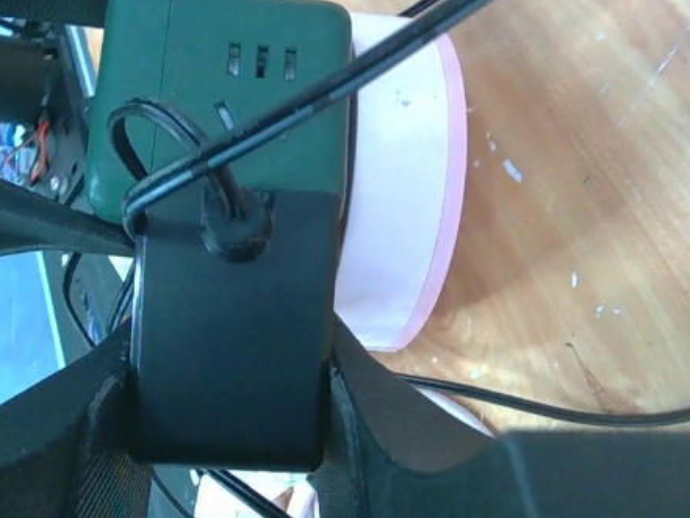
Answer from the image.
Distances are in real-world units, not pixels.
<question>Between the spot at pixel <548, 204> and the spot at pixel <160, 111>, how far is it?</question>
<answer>4.9 in</answer>
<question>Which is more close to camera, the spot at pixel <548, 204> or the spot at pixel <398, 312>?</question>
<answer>the spot at pixel <398, 312></answer>
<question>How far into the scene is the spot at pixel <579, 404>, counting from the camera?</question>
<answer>7.9 in</answer>
